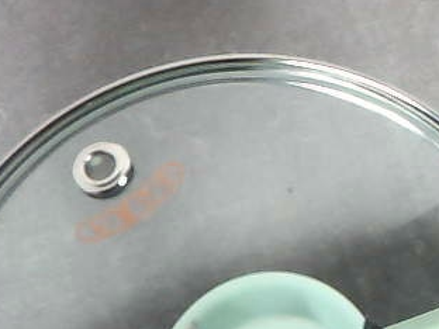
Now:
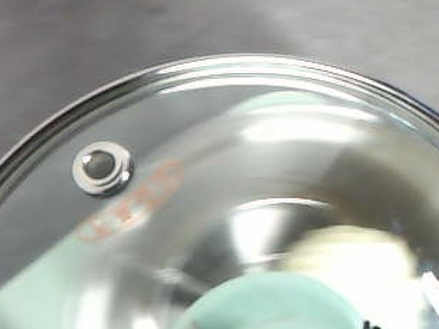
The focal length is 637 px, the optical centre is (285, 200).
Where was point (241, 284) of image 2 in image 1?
moved
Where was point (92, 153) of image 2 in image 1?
moved
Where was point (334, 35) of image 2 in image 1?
out of view
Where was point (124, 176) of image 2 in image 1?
moved
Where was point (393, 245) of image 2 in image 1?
out of view
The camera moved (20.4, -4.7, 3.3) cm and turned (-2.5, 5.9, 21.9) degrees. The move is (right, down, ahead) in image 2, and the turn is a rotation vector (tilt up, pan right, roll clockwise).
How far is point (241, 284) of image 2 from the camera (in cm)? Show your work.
Match in image 1: it moved, so can't triangulate
Depth ≈ 12.3 cm
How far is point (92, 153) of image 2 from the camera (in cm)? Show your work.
Match in image 1: it moved, so can't triangulate
Depth ≈ 15.8 cm
